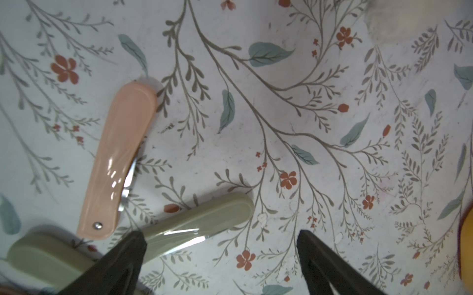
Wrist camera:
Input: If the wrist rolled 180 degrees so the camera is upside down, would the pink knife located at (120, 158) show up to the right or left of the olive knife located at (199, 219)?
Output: Right.
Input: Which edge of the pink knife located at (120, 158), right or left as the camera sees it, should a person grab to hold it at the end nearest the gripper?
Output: Right.
